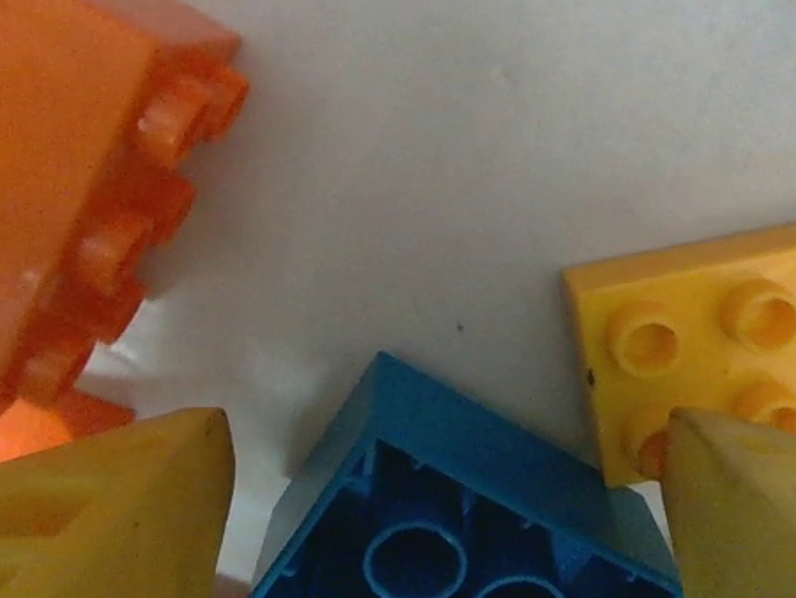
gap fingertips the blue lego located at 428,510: 1 cm
